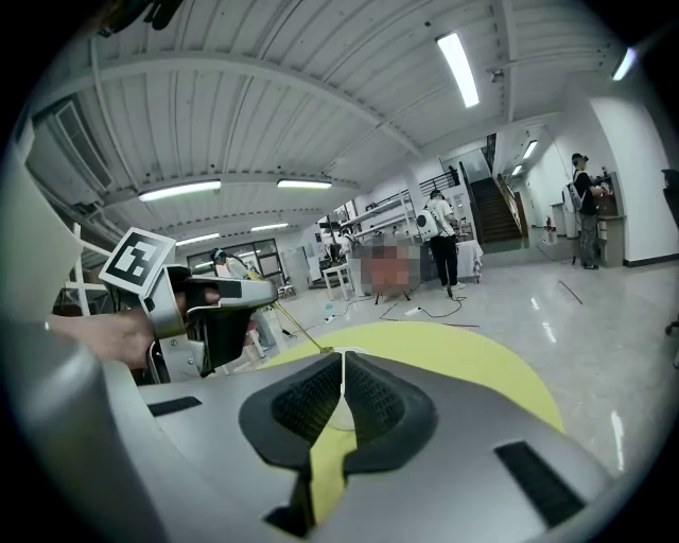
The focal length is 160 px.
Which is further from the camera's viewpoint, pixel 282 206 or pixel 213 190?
pixel 282 206

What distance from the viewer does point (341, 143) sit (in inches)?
98.46

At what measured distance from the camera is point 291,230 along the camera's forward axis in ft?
16.879

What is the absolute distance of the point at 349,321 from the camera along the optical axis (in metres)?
2.408

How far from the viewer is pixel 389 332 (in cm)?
45.3

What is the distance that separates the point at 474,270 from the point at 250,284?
2.991 meters

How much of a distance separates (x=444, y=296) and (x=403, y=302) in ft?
2.086

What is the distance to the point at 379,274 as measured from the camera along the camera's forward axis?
2.557 meters

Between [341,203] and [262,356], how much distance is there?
4821 millimetres

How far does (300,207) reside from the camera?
4.890m

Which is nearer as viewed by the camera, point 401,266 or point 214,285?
point 214,285

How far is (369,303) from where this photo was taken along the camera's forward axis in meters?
2.923

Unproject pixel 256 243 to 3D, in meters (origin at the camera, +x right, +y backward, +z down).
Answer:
(-2.853, -4.843, -0.992)

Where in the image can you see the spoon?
[299, 326]

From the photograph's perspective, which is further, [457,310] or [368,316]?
[368,316]

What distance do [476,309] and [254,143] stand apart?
380.4 cm

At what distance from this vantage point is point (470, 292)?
200.9 centimetres

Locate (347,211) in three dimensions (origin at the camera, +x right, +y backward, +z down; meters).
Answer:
(0.162, -6.015, -2.420)
